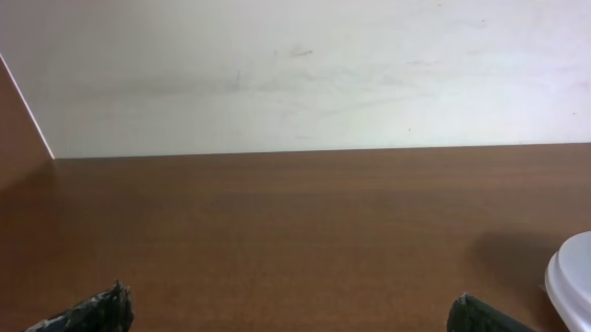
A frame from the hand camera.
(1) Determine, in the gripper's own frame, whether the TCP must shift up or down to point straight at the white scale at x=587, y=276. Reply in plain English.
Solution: To aim directly at the white scale at x=587, y=276, the end effector must shift, in its own frame, down.
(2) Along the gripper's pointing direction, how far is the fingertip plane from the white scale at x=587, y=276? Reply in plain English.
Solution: The gripper's remaining advance to be level with the white scale at x=587, y=276 is 0.14 meters.
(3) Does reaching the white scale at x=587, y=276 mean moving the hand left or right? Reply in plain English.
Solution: To reach the white scale at x=587, y=276, the hand has to go right.
